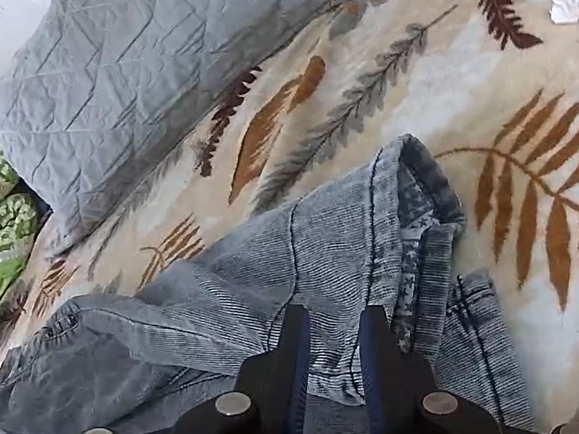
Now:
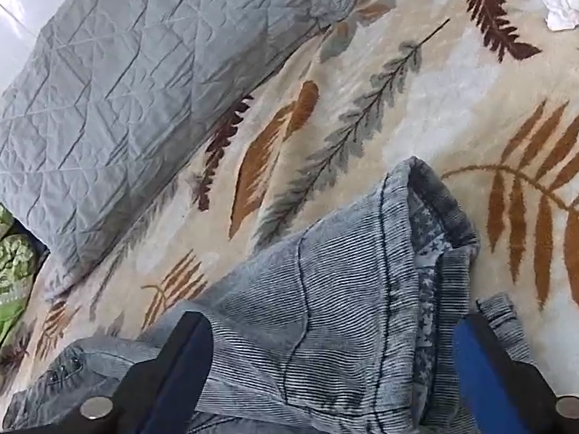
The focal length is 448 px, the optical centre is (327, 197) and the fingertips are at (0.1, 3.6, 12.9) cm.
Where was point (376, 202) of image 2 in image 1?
[368, 174]
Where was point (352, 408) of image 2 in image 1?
[330, 368]
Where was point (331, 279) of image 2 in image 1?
[319, 245]
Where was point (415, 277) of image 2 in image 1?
[399, 247]
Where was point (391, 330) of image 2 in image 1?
[372, 296]
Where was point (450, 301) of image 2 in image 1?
[432, 273]
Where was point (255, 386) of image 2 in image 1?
[242, 343]
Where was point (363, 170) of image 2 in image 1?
[361, 145]
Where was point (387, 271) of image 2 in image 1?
[372, 239]
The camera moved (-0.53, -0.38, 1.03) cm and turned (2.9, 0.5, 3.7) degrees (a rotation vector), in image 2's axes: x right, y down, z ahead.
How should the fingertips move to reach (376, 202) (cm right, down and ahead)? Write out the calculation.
In image 1: (368, 174)
Lens distortion: small
With the camera's turn undone = (368, 174) rotated by (-2.9, -0.5, -3.7) degrees = (363, 194)
Disparity in x = 363 − 376 = -13 px
Pixels from centre = 363 − 327 = 36 px
Depth = (focal length × move right − pixels from centre × move ahead) ÷ disparity = (448 × (-0.53) − 36 × 1.03) ÷ (-13) = (-237.44 − 37.08) ÷ (-13) = -274.52 ÷ (-13) = 21.1 cm
Right of the camera = (x − centre x) × depth ÷ focal length = (376 − 327) × 21.1 ÷ 448 = 2.3 cm
Down from the camera = (y − centre y) × depth ÷ focal length = (202 − 197) × 21.1 ÷ 448 = 0.2 cm
Offset = (right, down, depth) − fingertips = (2.3, 0.2, 21.1) − (0.1, 3.6, 12.9) = (2.2, -3.4, 8.2) cm
Between the fingers? no
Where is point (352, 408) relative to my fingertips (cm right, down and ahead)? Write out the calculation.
In image 1: (330, 368)
Lens distortion: too large to triangulate
Estimated depth ≈ 16.1 cm
Right of the camera ≈ 1.0 cm
Down from the camera ≈ 8.2 cm
Offset = (right, down, depth) − fingertips = (1.0, 8.2, 16.1) − (0.1, 3.6, 12.9) = (0.9, 4.6, 3.2) cm
Between the fingers? no
